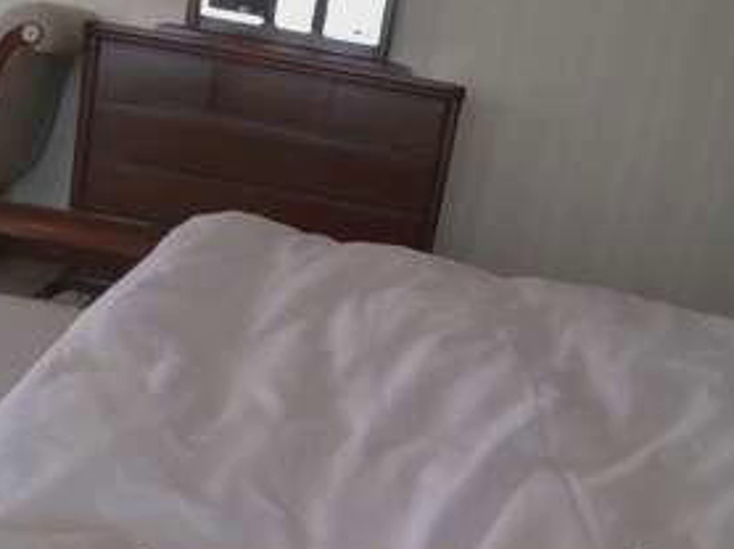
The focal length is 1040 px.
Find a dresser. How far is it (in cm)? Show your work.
Location: (201, 120)
Edges: (81, 114), (447, 166)
Span in pixels = sqrt((447 - 81)^2 + (166 - 114)^2) = 370 px
True span ≈ 111.1 cm
Distance = focal length * true span / span in pixels = 1040 * 111.1 / 370 = 312.3 cm
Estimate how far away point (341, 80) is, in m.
3.087
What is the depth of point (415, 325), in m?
1.264
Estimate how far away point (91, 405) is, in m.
0.799
